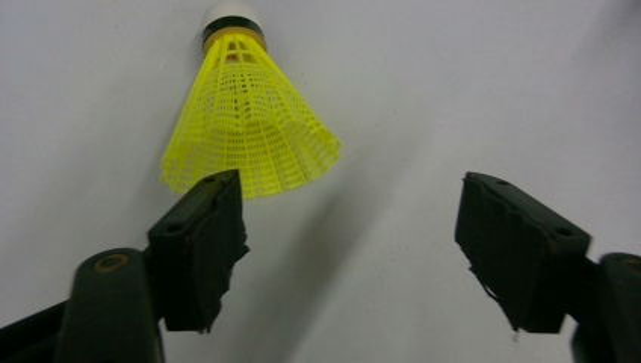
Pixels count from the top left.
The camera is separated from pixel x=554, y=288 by 6.8cm.
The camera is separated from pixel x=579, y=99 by 16.7cm.
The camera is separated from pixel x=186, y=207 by 7.8cm.
